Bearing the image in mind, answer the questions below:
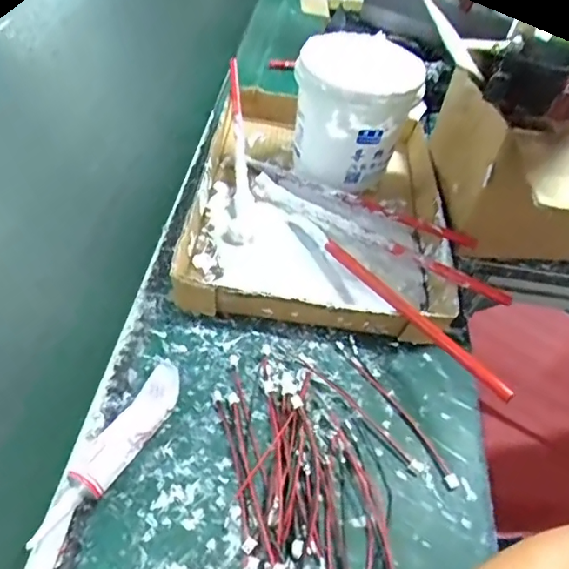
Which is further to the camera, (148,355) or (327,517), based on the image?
(148,355)

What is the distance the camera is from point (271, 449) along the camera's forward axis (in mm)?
366

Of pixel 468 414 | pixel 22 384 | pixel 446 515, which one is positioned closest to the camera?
pixel 446 515

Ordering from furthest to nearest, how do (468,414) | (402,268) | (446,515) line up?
1. (402,268)
2. (468,414)
3. (446,515)

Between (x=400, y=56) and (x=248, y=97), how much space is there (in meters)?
0.191

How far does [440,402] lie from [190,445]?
0.194 metres

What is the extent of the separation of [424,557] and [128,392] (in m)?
0.230

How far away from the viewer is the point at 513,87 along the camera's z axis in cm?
41.4

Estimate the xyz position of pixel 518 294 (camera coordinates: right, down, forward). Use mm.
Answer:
(248, 11, 552)

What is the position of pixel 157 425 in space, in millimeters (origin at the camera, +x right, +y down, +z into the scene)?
(-87, 96, 356)

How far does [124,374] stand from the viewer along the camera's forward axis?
395 millimetres

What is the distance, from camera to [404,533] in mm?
338

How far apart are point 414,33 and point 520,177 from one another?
1.526ft

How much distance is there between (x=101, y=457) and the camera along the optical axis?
0.331 meters

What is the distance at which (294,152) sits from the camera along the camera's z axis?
1.933 feet

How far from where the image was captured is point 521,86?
399 mm

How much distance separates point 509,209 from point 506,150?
0.161 feet

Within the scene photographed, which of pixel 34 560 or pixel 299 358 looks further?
pixel 299 358

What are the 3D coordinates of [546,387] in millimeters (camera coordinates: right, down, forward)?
(512, 201, 1018)

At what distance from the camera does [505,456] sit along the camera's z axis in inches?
34.19

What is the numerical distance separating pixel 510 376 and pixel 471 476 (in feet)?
2.353

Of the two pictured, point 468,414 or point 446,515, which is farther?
point 468,414

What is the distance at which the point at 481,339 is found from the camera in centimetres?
98.5
